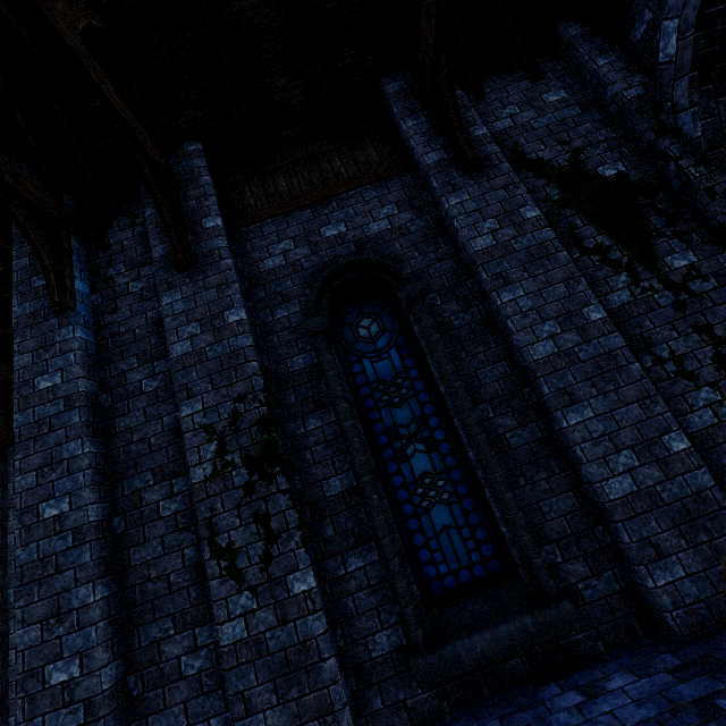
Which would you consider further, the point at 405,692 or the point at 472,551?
the point at 472,551

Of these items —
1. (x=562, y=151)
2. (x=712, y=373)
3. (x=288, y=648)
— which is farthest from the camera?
(x=562, y=151)

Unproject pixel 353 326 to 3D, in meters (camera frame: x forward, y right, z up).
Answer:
(5.02, -0.13, 0.51)

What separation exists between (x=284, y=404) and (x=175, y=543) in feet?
6.09

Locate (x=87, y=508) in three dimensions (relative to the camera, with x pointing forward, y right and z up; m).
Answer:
(3.83, -2.90, -1.54)

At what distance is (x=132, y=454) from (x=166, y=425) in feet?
1.59

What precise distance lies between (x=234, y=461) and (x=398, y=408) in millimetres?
2019

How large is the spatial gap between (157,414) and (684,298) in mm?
6422

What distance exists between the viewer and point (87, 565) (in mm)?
3631

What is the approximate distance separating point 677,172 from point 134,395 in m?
7.42

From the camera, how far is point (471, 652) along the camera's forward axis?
3111 millimetres

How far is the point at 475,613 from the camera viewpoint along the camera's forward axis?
138 inches

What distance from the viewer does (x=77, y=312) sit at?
4660mm

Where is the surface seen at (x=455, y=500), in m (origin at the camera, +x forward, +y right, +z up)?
(4.20, 1.07, -1.59)

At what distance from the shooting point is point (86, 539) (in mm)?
3713

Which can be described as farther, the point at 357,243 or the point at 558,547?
the point at 357,243

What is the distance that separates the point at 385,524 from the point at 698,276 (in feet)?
15.4

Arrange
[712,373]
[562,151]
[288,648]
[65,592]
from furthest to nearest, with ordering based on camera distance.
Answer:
[562,151], [712,373], [65,592], [288,648]

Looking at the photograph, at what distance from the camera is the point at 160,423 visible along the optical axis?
4344 mm

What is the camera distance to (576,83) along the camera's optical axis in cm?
550

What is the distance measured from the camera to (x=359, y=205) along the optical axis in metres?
5.11

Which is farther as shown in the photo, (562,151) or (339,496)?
(562,151)

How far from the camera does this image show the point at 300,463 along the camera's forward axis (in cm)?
405
